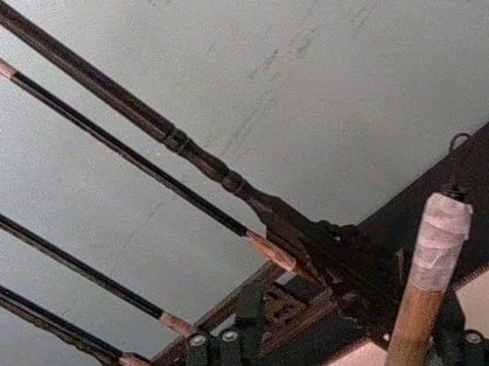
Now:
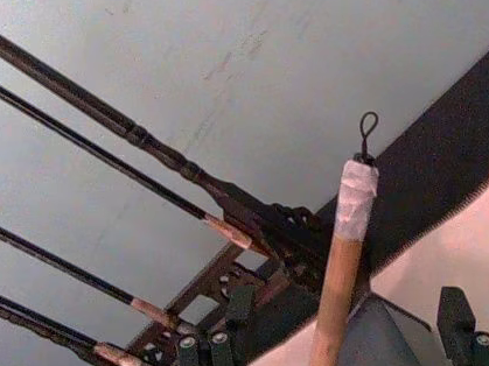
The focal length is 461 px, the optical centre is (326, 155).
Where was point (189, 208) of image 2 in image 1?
[229, 223]
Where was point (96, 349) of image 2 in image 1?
[121, 360]
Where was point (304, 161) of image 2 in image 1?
[348, 170]
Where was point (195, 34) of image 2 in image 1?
[240, 28]
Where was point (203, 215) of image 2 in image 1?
[244, 231]
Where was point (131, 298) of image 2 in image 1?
[160, 312]
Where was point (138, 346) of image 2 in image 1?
[165, 361]
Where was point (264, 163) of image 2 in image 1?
[305, 170]
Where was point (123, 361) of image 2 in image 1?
out of view
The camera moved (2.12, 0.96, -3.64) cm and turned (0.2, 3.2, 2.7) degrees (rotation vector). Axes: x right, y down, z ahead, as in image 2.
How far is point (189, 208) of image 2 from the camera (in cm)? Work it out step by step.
Match in image 1: (229, 223)
Lens distortion: small
With the camera's turn undone = (229, 223) rotated by (-0.2, -3.2, -2.7) degrees = (205, 231)
Disparity in y = 231 - 208 = 23 px
Pixels from centre = 231 - 155 = 76 px
Depth = (focal length · move down - pixels from centre · move ahead) / disparity = (461 · 0.96 - 76 · (-3.64)) / 23 = (442.56 - (-276.64)) / 23 = 719.2 / 23 = 31.3 cm
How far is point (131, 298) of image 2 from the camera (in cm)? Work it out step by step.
Match in image 1: (160, 312)
Lens distortion: small
With the camera's turn undone = (160, 312) rotated by (-0.2, -3.2, -2.7) degrees = (138, 326)
Disparity in y = 326 - 298 = 28 px
Pixels from centre = 326 - 155 = 171 px
Depth = (focal length · move down - pixels from centre · move ahead) / disparity = (461 · 0.96 - 171 · (-3.64)) / 28 = (442.56 - (-622.44)) / 28 = 1065 / 28 = 38.0 cm
